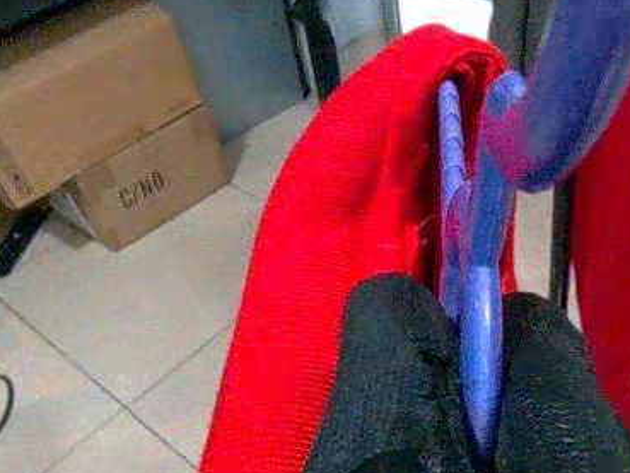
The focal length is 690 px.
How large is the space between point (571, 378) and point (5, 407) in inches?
53.60

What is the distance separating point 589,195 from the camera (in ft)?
2.015

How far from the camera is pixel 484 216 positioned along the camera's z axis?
7.4 centimetres

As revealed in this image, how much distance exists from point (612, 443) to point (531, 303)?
0.073 feet

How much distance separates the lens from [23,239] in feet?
5.426

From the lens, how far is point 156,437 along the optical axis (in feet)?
3.682

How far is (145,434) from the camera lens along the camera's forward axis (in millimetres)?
1132

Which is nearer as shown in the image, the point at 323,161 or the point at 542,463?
the point at 542,463

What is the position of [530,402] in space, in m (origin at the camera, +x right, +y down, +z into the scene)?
(0.021, 0.016, 0.065)

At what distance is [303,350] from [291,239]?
0.023 metres

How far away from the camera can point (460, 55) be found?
144 millimetres

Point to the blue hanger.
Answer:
(475,221)

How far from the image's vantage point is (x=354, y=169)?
0.137m

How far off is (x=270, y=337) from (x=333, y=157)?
0.039 meters

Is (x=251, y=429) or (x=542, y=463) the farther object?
(x=251, y=429)

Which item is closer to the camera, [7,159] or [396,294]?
[396,294]

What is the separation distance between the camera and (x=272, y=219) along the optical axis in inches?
5.36

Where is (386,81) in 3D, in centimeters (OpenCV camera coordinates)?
(1.5, -3.2, 14.1)
